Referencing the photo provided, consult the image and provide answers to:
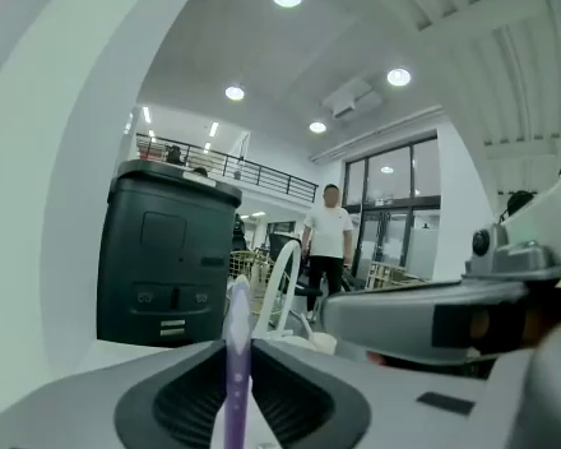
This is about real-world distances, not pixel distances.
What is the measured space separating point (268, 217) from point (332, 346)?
634.0cm

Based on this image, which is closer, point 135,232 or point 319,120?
point 135,232

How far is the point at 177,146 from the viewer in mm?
5079

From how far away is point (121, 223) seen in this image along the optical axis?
50.1 cm

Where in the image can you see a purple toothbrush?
(235, 396)

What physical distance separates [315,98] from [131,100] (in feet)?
18.866

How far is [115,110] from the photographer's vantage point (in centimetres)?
27.4

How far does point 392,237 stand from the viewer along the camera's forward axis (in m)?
5.290

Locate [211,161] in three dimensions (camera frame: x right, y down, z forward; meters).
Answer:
(-2.044, -1.977, 5.527)

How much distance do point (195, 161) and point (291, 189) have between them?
3331 millimetres

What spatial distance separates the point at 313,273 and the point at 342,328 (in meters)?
2.282

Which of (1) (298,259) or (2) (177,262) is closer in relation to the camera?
(1) (298,259)

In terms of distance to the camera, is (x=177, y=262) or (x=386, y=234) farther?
(x=386, y=234)

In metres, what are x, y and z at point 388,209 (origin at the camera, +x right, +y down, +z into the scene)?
(3.158, -0.472, 5.534)

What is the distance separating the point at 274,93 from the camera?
4868 millimetres

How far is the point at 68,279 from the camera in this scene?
0.624ft

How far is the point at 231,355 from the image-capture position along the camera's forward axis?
0.092m

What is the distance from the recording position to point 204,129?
539.1 centimetres
